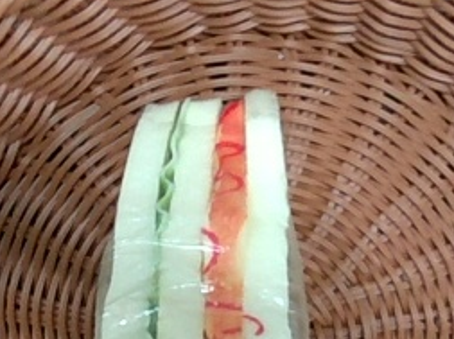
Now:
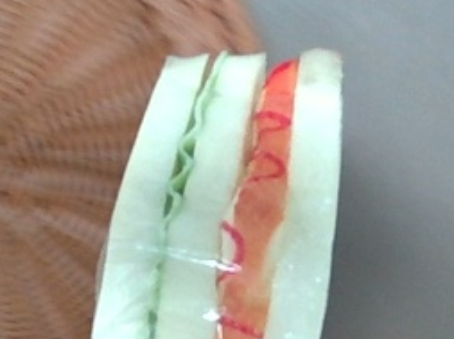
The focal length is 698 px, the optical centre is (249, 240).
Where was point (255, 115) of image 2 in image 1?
moved
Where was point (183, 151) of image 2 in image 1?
moved
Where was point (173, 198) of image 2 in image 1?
moved
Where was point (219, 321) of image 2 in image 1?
moved
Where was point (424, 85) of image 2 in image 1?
out of view
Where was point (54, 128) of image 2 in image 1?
[371, 318]
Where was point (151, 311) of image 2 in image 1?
moved
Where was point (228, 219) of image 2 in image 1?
moved
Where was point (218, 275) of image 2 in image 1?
moved
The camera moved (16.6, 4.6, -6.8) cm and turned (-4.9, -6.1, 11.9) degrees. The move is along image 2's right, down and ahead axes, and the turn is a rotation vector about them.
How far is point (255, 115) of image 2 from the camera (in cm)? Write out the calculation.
Match in image 1: it moved, so can't triangulate
Depth ~ 16.8 cm
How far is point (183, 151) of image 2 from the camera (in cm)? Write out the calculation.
Match in image 1: it moved, so can't triangulate
Depth ~ 16.1 cm
